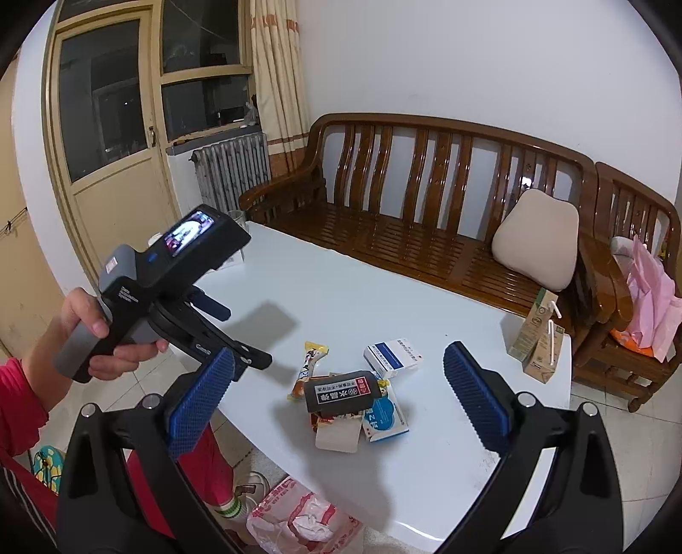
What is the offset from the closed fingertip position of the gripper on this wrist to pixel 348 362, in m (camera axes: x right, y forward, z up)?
(0.010, 0.303, -0.116)

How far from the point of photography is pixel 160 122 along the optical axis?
102.4cm

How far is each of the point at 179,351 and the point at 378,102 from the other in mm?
1524

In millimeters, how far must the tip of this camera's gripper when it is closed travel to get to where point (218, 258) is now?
117

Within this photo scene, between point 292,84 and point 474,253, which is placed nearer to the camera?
point 474,253

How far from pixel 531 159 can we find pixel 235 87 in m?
1.867

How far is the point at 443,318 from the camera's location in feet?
1.647

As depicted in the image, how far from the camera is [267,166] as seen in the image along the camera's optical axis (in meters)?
1.451

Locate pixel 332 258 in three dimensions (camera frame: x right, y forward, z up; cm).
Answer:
(-2.4, 70.1, 4.1)

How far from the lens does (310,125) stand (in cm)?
154.3

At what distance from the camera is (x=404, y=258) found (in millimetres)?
1131

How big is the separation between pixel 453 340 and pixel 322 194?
147.1cm

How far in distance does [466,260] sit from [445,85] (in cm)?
91.8

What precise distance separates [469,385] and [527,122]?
141.3 centimetres

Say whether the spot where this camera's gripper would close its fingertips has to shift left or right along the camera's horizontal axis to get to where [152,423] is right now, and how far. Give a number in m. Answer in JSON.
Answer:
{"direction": "left", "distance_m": 0.057}

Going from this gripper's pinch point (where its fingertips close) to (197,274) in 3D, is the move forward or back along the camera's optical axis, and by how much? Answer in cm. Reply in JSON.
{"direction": "forward", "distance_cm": 4.3}

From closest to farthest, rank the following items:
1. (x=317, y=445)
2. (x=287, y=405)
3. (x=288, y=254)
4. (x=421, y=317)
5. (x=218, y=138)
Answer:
1. (x=317, y=445)
2. (x=287, y=405)
3. (x=421, y=317)
4. (x=288, y=254)
5. (x=218, y=138)

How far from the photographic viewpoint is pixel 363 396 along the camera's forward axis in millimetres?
305

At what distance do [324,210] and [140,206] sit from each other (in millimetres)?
1151

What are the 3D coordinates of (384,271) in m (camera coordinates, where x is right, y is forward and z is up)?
(0.107, 0.642, 0.005)

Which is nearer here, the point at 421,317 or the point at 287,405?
the point at 287,405

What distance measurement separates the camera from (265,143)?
1.376 m

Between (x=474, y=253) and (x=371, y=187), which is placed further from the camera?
(x=371, y=187)

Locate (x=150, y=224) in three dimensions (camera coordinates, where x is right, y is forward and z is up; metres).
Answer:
(-1.138, 1.245, 0.293)

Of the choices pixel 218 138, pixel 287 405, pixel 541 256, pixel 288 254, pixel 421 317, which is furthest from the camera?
pixel 218 138

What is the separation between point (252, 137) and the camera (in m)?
1.290

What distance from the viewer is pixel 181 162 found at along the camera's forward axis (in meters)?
1.146
